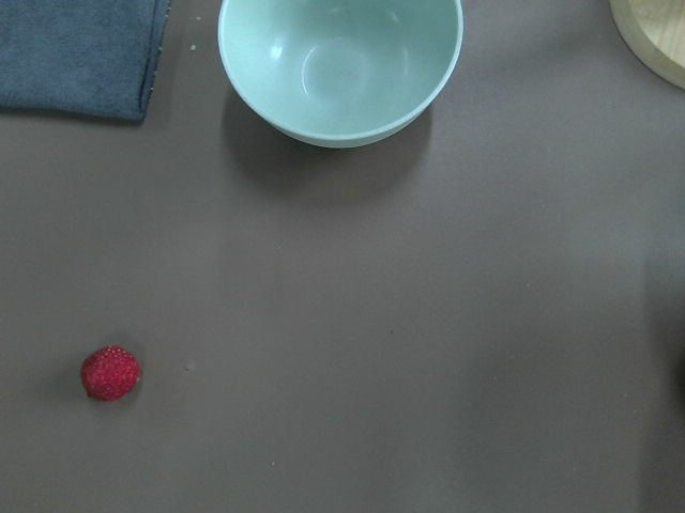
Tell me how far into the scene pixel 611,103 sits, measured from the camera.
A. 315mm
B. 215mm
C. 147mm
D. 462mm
A
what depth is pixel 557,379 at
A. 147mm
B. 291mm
B
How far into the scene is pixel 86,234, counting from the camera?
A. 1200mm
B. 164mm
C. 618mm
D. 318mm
D
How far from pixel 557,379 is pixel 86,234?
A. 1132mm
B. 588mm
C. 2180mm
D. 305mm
D
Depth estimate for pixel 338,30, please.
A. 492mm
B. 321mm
B
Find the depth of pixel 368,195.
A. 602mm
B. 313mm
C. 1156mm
B
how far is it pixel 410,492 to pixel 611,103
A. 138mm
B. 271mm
B
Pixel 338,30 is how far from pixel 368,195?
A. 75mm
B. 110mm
B
